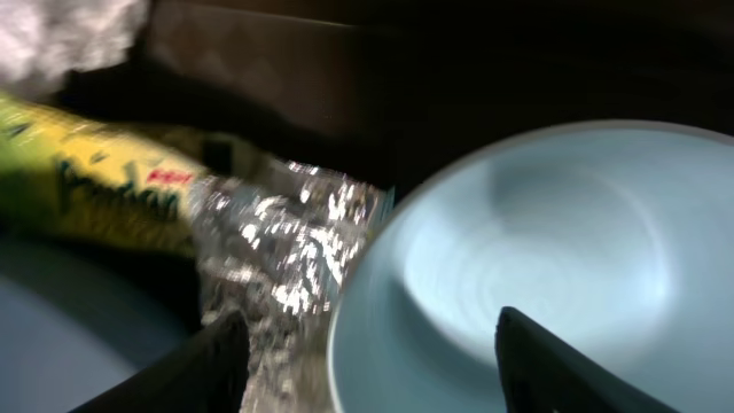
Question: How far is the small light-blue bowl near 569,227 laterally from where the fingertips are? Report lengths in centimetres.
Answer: right 7.1 cm

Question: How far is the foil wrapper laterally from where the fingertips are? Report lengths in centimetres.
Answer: left 2.5 cm

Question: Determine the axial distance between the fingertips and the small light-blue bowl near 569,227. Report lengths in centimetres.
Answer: approximately 4.1 cm

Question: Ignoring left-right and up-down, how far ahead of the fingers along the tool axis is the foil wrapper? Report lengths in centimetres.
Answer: approximately 3.9 cm

